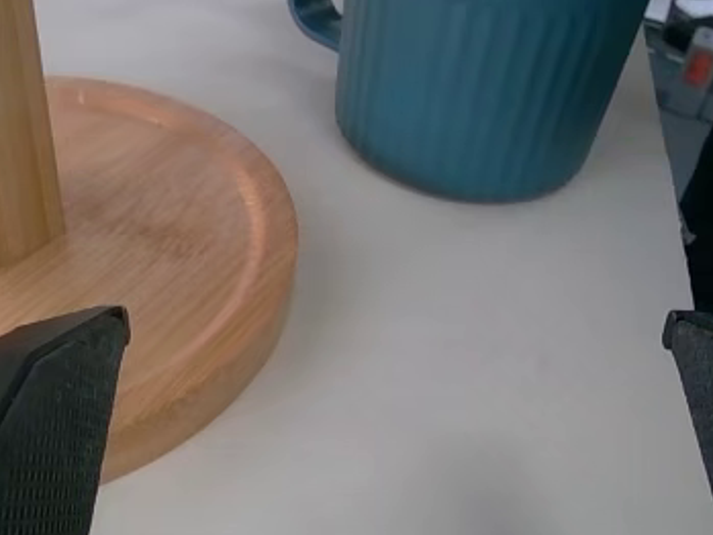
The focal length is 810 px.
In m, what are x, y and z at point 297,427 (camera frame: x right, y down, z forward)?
(-0.012, 0.032, 0.161)

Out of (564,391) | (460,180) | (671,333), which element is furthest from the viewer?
(460,180)

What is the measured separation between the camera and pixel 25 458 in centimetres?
7.2

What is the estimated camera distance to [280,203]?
0.624 feet

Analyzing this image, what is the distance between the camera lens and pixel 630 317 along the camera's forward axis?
0.200 m

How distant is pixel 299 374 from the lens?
17.1 cm

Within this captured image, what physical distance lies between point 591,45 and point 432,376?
8.8 centimetres

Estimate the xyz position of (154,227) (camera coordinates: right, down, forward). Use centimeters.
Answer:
(-4.5, -0.9, 18.0)

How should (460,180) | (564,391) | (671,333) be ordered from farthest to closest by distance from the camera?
1. (460,180)
2. (564,391)
3. (671,333)

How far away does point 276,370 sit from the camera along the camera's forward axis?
0.561ft

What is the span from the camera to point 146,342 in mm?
155

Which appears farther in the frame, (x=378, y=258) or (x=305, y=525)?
(x=378, y=258)

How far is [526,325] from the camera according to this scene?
193 millimetres

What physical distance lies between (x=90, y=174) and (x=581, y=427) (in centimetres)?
12.6

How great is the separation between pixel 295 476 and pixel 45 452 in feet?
0.264

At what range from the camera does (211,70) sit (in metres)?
0.262

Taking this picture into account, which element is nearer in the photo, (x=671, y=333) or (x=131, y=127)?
(x=671, y=333)

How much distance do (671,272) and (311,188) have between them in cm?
9.9

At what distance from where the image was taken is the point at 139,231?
17.8 cm

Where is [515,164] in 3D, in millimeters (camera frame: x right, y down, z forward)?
(42, -27, 215)

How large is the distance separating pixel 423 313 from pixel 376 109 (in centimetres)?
6.0

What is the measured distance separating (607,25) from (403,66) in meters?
0.049
